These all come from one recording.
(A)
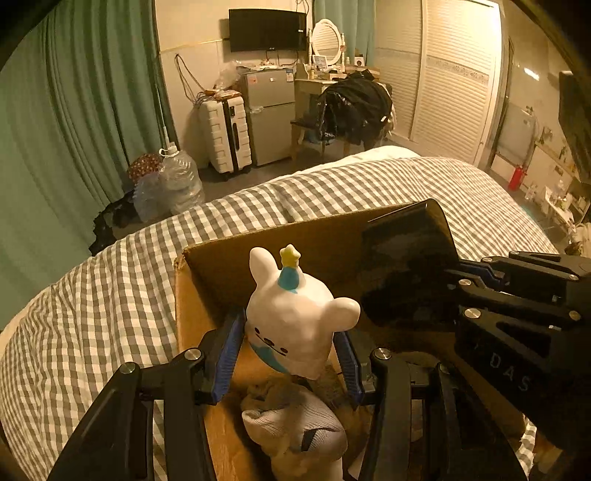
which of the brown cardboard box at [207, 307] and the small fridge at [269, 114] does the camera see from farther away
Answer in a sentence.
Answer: The small fridge lies farther out.
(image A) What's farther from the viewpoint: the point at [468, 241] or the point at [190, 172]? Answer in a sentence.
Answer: The point at [190, 172] lies farther out.
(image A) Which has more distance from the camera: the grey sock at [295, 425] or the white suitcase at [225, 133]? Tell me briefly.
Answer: the white suitcase
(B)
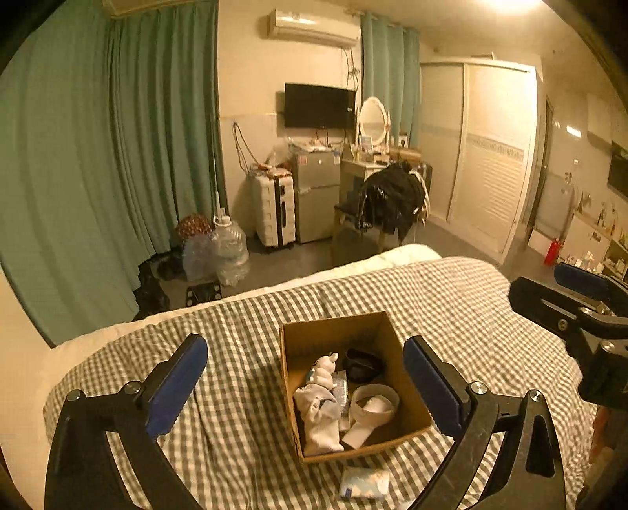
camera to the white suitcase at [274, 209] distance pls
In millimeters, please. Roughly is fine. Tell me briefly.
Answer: Close to 1852 millimetres.
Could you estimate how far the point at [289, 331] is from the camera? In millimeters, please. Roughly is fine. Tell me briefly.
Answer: About 392 millimetres from the camera.
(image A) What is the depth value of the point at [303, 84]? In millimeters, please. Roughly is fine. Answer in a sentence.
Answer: I'd say 1571 millimetres.
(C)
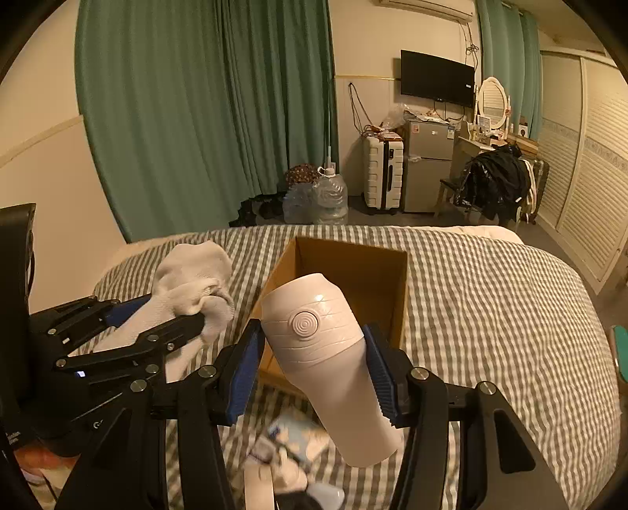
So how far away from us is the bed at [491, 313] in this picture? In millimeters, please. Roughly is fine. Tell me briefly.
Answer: Approximately 366 millimetres.
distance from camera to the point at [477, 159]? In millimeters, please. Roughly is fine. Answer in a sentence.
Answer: That's 1042 millimetres.
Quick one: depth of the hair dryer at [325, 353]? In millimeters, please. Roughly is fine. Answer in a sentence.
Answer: It's about 95 millimetres away.
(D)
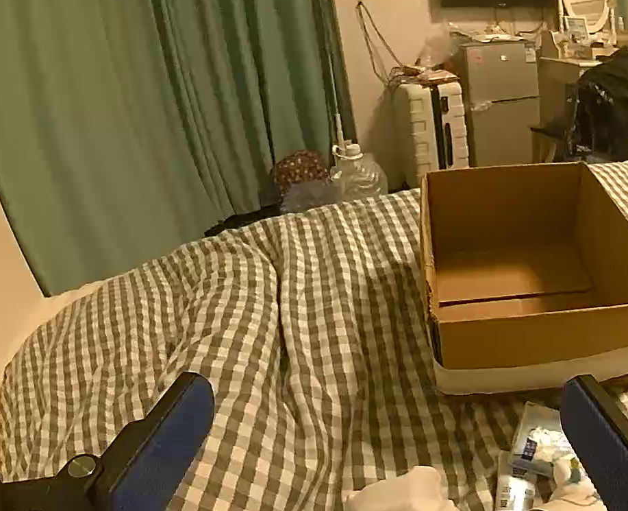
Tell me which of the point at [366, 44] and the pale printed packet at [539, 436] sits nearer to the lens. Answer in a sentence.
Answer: The pale printed packet at [539, 436] sits closer.
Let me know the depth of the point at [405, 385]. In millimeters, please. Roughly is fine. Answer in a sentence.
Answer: It's roughly 354 millimetres from the lens.
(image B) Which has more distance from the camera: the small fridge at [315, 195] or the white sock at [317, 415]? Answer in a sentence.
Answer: That would be the small fridge.
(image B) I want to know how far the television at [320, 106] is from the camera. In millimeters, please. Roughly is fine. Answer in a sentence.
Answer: The depth is 1870 millimetres.
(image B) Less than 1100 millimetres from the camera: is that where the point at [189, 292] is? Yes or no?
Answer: no
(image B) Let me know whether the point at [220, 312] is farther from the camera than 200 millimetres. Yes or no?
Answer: yes
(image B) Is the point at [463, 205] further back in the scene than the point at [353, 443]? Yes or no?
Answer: yes
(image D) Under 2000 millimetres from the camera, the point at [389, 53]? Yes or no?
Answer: yes
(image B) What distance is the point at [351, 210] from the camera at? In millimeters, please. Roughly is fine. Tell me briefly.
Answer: 1637 millimetres, roughly.
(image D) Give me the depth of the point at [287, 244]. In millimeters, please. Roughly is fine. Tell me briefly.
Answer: Approximately 546 millimetres.
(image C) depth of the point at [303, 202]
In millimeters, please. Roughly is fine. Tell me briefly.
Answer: 1857 millimetres or so.
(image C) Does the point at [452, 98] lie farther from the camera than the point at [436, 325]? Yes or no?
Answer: yes
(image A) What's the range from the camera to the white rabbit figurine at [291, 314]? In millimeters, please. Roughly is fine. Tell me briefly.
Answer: Looks like 91 millimetres.
